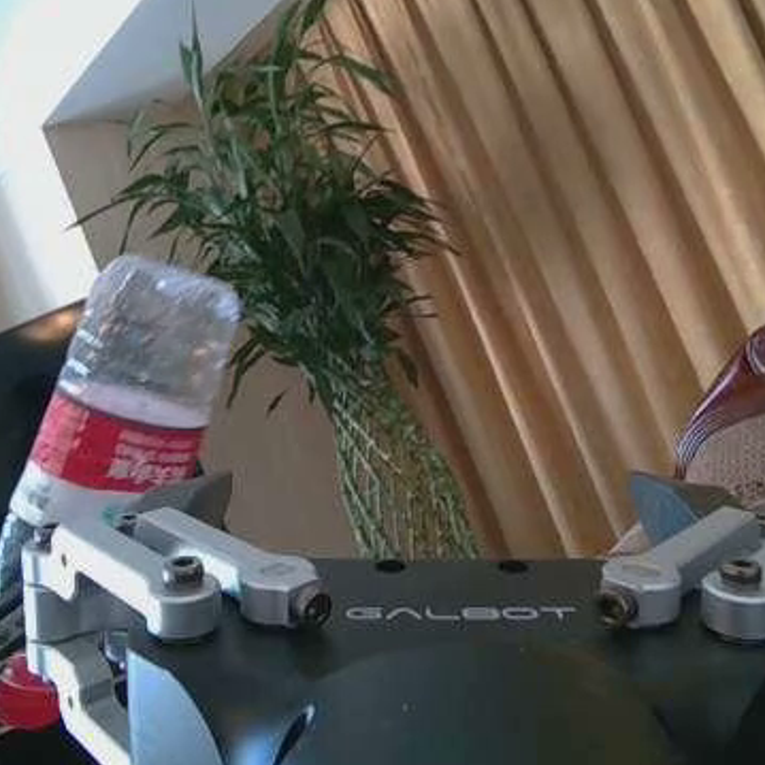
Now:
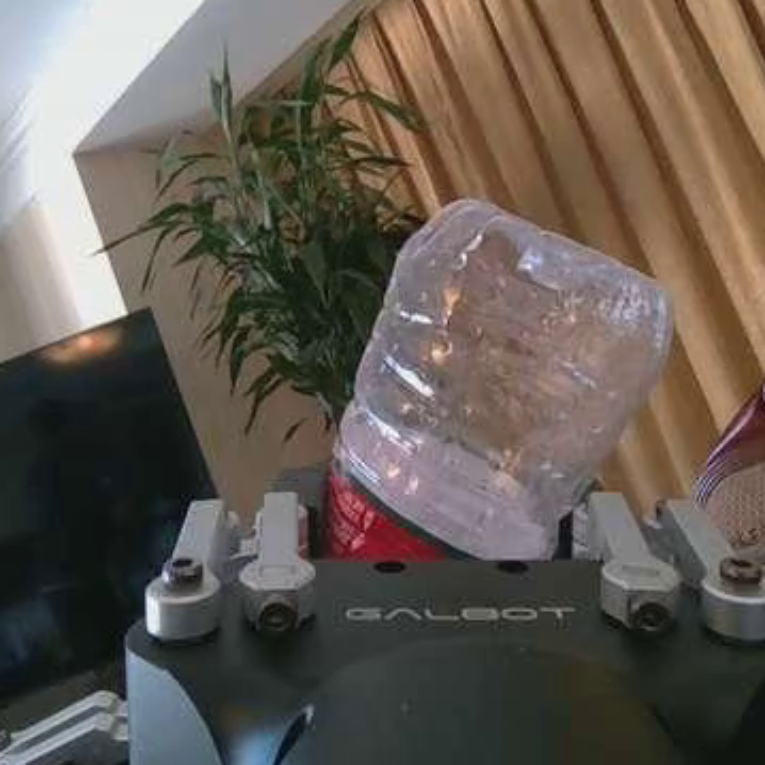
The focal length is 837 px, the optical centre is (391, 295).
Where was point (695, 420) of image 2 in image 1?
[679, 378]
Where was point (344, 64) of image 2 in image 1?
[316, 28]
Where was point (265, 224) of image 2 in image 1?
[241, 194]
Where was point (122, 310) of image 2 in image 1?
[99, 285]
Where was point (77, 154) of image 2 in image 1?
[47, 127]
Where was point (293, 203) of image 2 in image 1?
[269, 172]
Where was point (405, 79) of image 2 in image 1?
[380, 43]
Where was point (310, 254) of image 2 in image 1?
[287, 223]
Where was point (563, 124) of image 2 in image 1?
[541, 84]
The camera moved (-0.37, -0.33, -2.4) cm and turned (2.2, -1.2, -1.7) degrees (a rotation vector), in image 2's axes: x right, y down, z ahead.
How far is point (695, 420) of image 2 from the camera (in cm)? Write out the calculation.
Same point in image 1: (679, 378)
Lens distortion: small
Corrected for the turn = (679, 378) rotated by (-2.2, 1.2, 1.7) degrees = (697, 420)
Shift in x = 697 − 695 = 2 px, too small to triangulate
Depth by eye ≈ 236.6 cm
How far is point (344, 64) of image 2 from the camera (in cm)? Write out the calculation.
Same point in image 1: (316, 28)
Lens distortion: small
Corrected for the turn = (316, 28) rotated by (-2.2, 1.2, 1.7) degrees = (342, 62)
Shift in x = 342 − 344 = -2 px, too small to triangulate
Depth by eye ≈ 291.2 cm
